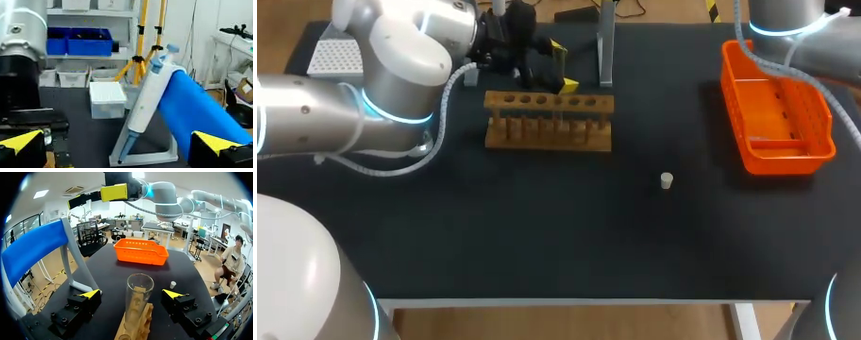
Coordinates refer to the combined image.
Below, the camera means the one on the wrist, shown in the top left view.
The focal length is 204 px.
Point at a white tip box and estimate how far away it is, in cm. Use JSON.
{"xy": [106, 96], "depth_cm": 60.6}
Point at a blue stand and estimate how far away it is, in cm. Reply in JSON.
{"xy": [202, 121], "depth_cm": 19.5}
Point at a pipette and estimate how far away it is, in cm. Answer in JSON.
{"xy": [145, 102], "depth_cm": 29.0}
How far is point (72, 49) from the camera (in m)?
1.834
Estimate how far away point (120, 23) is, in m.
2.408
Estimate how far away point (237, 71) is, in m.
2.821
